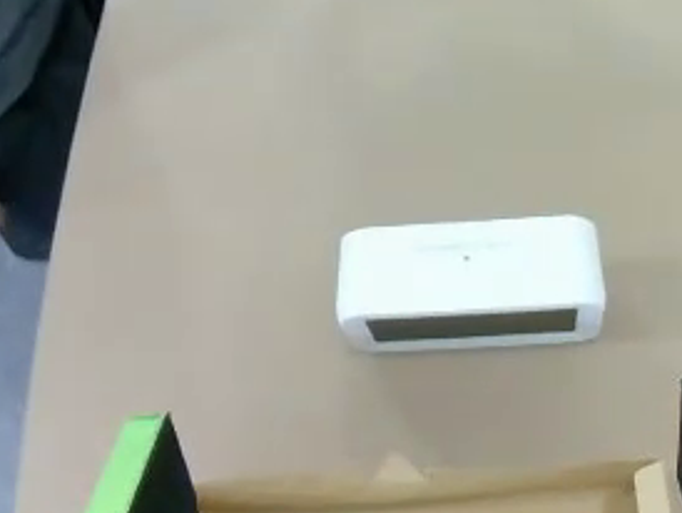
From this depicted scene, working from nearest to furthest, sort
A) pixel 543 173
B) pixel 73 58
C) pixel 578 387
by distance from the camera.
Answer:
pixel 578 387, pixel 543 173, pixel 73 58

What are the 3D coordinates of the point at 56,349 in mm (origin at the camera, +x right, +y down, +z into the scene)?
(-180, 61, 554)

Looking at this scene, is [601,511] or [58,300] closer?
[601,511]

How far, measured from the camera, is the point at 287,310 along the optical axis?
1.754ft

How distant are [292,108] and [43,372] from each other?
0.234 metres

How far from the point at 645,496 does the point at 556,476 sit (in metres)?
0.077

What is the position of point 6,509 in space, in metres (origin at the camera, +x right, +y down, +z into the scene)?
(-0.598, 0.456, 1.502)

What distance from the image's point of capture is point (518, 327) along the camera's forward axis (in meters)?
0.467

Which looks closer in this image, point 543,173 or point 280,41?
point 543,173

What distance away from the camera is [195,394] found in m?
0.527

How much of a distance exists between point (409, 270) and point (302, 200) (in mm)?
128

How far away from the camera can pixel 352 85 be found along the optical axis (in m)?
0.579

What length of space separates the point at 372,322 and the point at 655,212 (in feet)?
0.611

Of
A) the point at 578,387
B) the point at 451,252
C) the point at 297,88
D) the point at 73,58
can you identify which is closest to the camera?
the point at 451,252

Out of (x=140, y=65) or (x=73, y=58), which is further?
(x=73, y=58)

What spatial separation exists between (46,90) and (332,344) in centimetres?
44.2

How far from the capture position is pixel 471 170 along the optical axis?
0.543 m

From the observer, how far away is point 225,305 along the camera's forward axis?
54.3 centimetres

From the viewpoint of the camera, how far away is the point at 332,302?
0.531m

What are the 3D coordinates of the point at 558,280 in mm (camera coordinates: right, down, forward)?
(106, 12, 434)

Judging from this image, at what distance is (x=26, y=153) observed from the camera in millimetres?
821

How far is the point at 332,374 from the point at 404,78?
0.645 ft

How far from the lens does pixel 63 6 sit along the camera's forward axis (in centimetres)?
80.2
